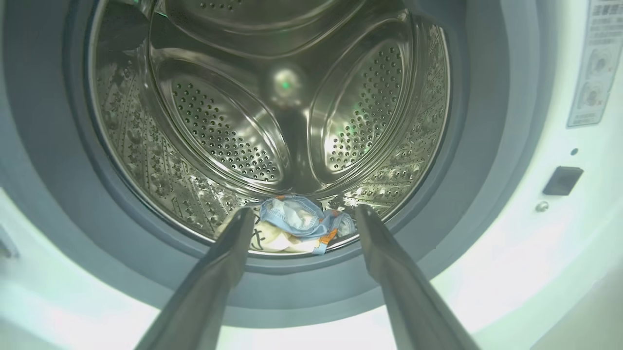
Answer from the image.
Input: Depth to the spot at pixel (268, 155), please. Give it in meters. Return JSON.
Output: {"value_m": 0.533}
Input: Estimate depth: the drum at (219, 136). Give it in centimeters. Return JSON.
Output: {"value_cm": 50.8}
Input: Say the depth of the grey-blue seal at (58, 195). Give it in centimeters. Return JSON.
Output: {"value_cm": 14.5}
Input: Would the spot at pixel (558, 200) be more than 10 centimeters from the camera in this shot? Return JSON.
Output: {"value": true}
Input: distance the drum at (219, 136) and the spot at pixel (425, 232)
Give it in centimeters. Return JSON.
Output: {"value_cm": 44.8}
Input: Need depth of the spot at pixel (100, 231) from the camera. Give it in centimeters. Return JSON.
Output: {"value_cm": 17.0}
